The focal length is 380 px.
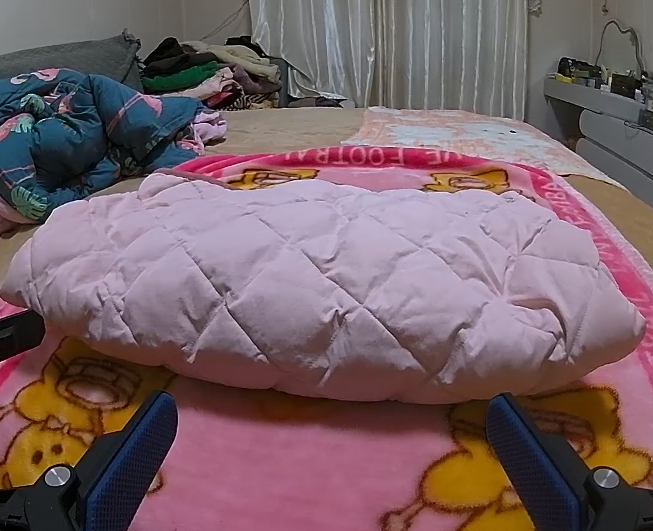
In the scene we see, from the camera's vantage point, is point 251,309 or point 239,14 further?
point 239,14

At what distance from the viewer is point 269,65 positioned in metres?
2.344

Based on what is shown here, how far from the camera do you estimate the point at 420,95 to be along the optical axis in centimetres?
255.9

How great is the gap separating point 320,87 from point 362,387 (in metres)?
2.806

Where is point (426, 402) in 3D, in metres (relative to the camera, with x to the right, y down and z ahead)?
(0.074, 0.100, 0.263)

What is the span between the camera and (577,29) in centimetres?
201.4

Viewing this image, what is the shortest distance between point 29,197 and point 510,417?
992 mm

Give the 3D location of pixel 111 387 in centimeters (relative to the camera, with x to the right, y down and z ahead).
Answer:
(-20.8, 11.4, 31.2)

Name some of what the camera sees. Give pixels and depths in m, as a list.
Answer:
- pink cartoon-print blanket [285,504]: 0.219 m
- crumpled blue floral duvet [48,142]: 0.752 m
- pale pink quilted jacket [329,292]: 0.272 m

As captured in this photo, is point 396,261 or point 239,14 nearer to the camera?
point 396,261

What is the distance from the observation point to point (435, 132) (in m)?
1.184

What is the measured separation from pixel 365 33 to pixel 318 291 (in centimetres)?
267.0

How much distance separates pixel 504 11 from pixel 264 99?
1.854 metres

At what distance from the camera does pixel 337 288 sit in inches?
10.76

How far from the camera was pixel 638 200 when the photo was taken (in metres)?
0.675

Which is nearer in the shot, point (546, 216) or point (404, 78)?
point (546, 216)

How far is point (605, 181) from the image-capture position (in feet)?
2.553

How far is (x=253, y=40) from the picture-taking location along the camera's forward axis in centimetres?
245.7
